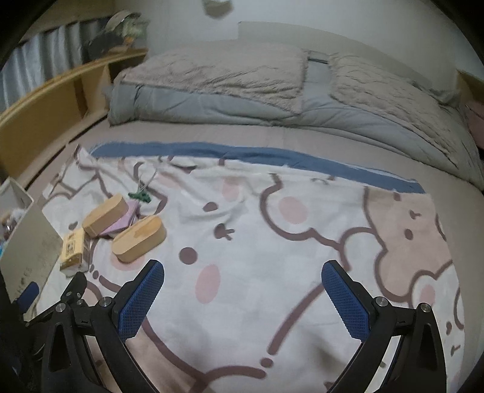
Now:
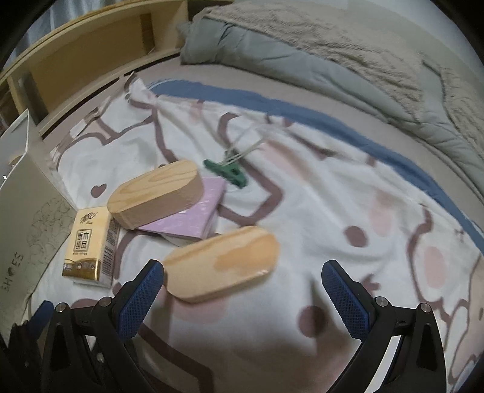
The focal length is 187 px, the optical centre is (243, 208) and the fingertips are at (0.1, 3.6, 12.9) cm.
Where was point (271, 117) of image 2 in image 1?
[161, 158]
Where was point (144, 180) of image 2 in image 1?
[99, 208]
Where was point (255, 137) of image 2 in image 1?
[152, 172]
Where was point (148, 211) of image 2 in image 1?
[103, 222]
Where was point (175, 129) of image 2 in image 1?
[111, 180]
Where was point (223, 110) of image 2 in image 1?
[135, 161]
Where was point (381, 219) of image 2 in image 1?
[232, 192]
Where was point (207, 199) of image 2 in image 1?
[129, 211]
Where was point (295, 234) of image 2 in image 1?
[175, 215]
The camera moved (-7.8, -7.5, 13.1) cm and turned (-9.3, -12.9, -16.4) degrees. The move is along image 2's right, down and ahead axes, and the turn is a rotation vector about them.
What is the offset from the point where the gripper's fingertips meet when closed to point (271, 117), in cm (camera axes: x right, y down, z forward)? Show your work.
Match in image 1: (161, 158)
Lens distortion: too large to triangulate
Estimated depth ≈ 20.6 cm
Right of the camera ≈ 3.3 cm
Down from the camera ≈ -10.9 cm
From the fingertips = (right, down, depth) - fingertips = (3.3, -10.9, 20.6) - (0.1, 3.6, 12.9) = (3.2, -14.5, 7.7) cm
Between the fingers? no
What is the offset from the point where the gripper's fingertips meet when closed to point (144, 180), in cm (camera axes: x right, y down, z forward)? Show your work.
Match in image 1: (99, 208)
Lens distortion: too large to triangulate
Estimated depth ≈ 14.7 cm
Right of the camera ≈ -8.7 cm
Down from the camera ≈ -2.4 cm
From the fingertips = (right, down, depth) - fingertips = (-8.7, -2.4, 14.7) - (0.1, 3.6, 12.9) = (-8.8, -6.0, 1.8) cm
Between the fingers? no
